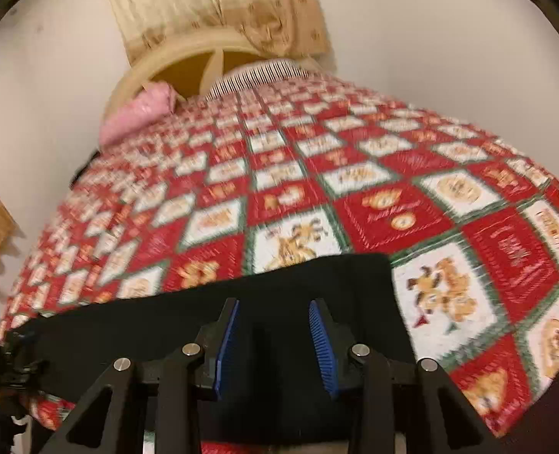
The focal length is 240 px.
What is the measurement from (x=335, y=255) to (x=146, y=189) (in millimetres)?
513

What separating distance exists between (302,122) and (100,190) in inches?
27.50

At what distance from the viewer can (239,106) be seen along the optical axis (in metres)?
0.878

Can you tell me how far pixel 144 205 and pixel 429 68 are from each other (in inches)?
68.66

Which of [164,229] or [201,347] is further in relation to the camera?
[164,229]

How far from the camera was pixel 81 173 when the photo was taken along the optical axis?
1370mm

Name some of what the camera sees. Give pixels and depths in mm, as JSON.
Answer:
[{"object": "pants", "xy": [194, 316], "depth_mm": 164}, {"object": "quilt", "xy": [444, 285], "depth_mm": 132}]

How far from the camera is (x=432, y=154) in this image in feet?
0.924

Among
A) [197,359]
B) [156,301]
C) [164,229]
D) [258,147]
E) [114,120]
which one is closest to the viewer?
[197,359]

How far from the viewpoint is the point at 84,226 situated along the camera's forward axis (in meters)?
0.483

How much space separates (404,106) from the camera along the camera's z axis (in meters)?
0.555

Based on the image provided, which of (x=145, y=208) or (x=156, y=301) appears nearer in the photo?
(x=156, y=301)

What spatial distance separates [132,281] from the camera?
0.816ft

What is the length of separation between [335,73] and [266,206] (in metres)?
1.831

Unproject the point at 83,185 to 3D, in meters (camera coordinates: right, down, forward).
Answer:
(-0.957, -0.224, 0.852)

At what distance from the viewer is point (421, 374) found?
56 millimetres

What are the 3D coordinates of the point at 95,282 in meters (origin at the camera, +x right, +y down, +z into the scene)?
(-0.312, 0.088, 0.303)

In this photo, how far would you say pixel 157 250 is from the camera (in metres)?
0.282
